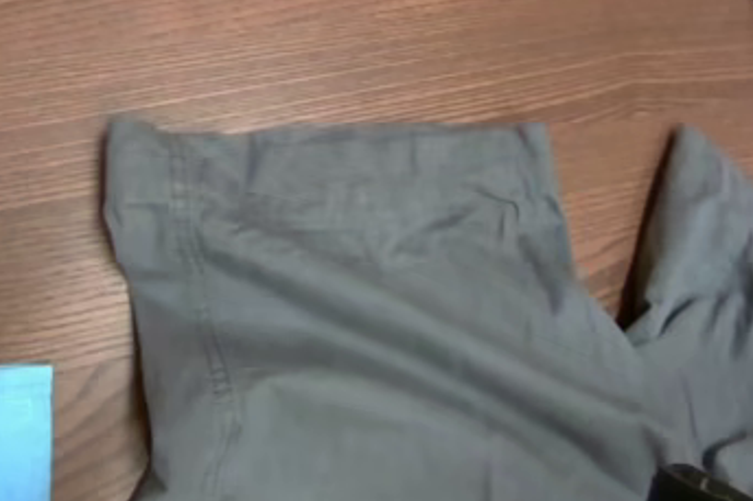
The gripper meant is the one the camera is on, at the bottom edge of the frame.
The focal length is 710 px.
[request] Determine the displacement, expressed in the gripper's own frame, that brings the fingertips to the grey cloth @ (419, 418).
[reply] 6.3 centimeters right; 20.5 centimeters down; 25.6 centimeters forward
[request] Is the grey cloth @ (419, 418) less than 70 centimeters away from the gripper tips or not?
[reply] yes
